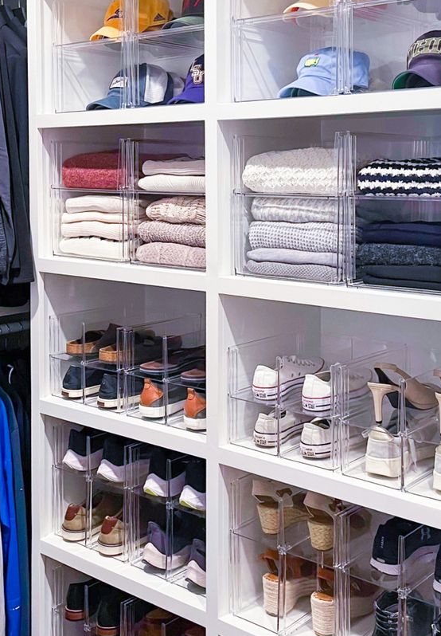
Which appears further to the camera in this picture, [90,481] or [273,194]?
[90,481]

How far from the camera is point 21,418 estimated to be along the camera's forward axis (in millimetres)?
2557

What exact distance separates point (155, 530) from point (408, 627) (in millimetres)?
713

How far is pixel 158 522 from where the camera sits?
2.33m

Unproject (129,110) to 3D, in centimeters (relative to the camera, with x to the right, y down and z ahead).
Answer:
(-21, -49, 216)

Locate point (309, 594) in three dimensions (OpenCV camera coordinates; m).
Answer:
(0.20, 0.63, 2.08)

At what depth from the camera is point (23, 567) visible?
8.42ft

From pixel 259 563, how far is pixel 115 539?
1.39ft

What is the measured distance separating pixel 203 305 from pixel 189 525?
2.11 feet

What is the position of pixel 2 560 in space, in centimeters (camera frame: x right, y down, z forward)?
(-60, 67, 251)

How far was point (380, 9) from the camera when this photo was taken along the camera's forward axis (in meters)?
1.78

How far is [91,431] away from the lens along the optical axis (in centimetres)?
249

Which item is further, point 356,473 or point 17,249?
point 17,249

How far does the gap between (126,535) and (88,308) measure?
2.10ft

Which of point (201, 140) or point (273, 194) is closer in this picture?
point (273, 194)

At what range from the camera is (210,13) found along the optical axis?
1.94 metres

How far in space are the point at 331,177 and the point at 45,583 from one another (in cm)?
141

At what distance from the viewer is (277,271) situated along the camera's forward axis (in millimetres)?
1951

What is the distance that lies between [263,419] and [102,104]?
2.89ft

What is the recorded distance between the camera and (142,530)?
7.93 feet

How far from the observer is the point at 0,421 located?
2476 mm
